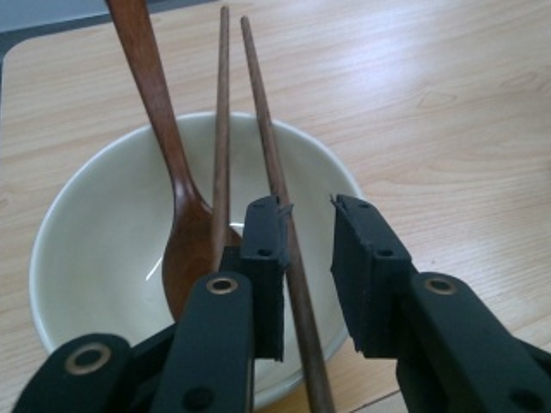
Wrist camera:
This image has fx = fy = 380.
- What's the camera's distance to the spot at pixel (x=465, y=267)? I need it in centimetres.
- 20.1 centimetres
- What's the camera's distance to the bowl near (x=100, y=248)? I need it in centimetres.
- 15.7 centimetres
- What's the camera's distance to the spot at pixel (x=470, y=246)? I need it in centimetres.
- 20.8 centimetres
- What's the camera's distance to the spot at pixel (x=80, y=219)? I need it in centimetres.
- 14.8 centimetres
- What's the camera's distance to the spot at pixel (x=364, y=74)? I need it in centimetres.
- 28.7 centimetres
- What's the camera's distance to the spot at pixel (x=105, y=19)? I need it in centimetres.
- 127.9 centimetres
